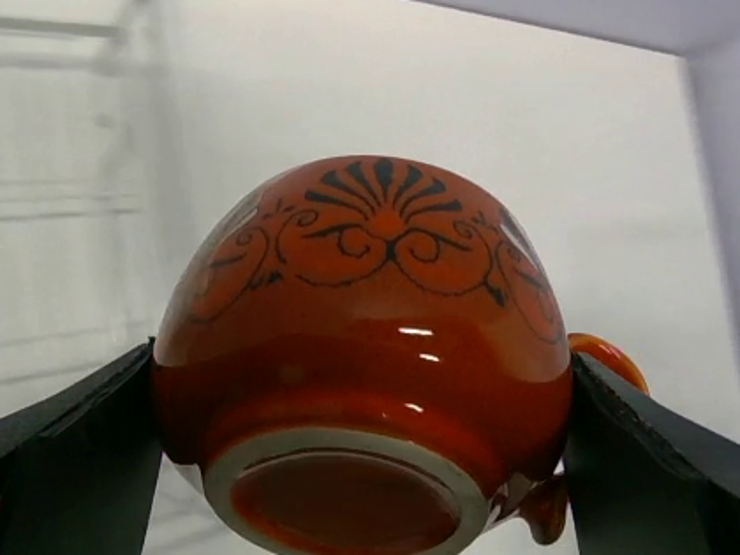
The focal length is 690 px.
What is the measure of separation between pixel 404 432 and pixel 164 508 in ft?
1.130

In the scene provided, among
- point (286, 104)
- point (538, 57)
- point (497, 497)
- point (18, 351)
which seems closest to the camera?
point (497, 497)

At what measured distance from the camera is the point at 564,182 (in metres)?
0.659

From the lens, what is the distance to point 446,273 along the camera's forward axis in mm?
112

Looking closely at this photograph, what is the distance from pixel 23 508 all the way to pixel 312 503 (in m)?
0.047

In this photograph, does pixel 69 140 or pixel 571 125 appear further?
pixel 571 125

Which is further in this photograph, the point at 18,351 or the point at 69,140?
the point at 69,140

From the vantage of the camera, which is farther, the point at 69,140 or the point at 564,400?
the point at 69,140

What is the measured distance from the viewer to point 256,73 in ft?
1.597

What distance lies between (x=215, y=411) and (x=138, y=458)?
0.083 feet

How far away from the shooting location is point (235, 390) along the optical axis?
4.28 inches

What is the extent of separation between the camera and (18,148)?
39.3 cm

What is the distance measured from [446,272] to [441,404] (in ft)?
0.071

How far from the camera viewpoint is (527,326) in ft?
0.380

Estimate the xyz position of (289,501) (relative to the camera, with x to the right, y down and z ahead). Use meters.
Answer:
(-0.014, 0.038, 0.118)

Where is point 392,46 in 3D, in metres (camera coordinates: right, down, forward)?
(0.018, -0.188, 0.563)

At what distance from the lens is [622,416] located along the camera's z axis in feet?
0.348

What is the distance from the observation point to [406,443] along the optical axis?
103 millimetres

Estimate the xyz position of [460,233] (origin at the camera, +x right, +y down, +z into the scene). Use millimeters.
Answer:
(16, -8, 120)

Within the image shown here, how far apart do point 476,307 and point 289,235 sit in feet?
0.109

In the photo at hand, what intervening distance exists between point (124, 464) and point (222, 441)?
0.022 meters

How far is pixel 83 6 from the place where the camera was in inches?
16.80

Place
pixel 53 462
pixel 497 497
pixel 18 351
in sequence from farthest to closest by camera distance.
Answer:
pixel 18 351, pixel 497 497, pixel 53 462
